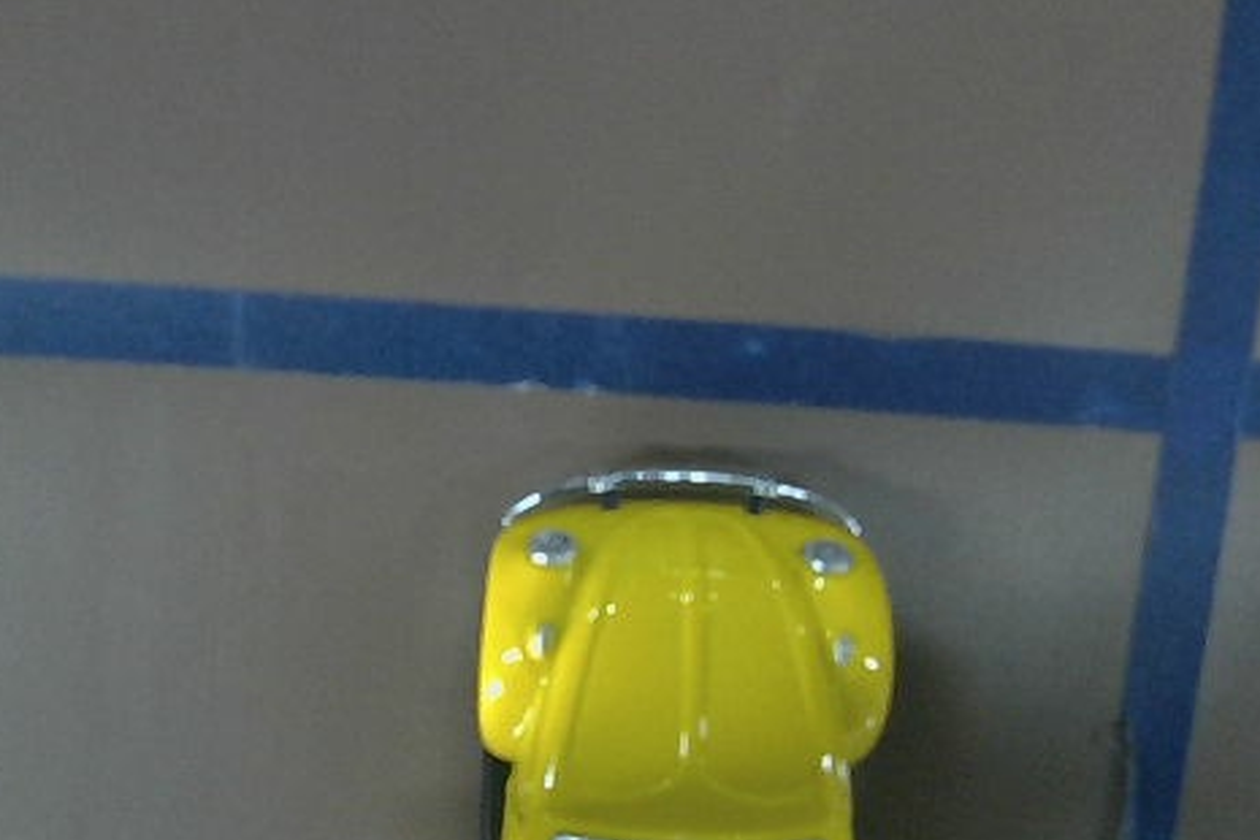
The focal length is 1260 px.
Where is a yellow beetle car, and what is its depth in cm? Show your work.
Position in the image: (678, 835)
Edge pixels: (491, 827), (854, 833)
Size in pixels = √((854 - 491)² + (833 - 827)²) = 363 px
Real size ≈ 4.2 cm
Depth = focal length × real size / size in pixels = 1260 × 4.2 / 363 = 14.6 cm
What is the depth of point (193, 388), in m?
0.159
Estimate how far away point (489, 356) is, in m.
0.158
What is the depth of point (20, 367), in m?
0.158
